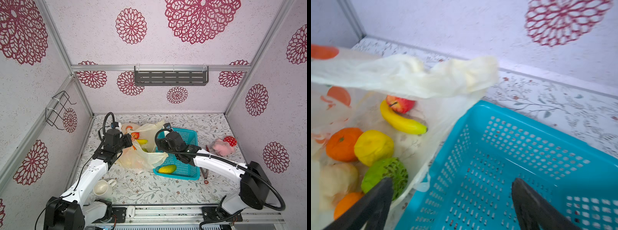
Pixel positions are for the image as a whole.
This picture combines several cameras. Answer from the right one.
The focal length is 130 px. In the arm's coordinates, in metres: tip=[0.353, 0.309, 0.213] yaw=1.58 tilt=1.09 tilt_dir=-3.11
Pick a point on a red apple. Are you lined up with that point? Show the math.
Red apple: pixel (400, 103)
Spot straight below the gripper: (456, 201)
Offset right in the image ~ -0.134 m
Offset up in the image ~ 0.190 m
Image right, in the arm's axes = (cos(yaw), sin(yaw)) = (cos(1.58), sin(1.58)) = (-0.009, 1.000)
Image up, in the arm's axes = (-sin(yaw), cos(yaw)) = (-1.000, -0.009)
Move = offset right * image right + offset up * image up = -0.134 * (-0.009, 1.000) + 0.190 * (-1.000, -0.009) = (-0.189, -0.136) m
Target = tip + move = (0.353, 0.309) + (-0.189, -0.136) = (0.164, 0.173) m
Distance to move = sqrt((-0.189)**2 + (-0.136)**2) = 0.233 m
Lined up (within 0.02 m)? 0.233 >= 0.02, so no
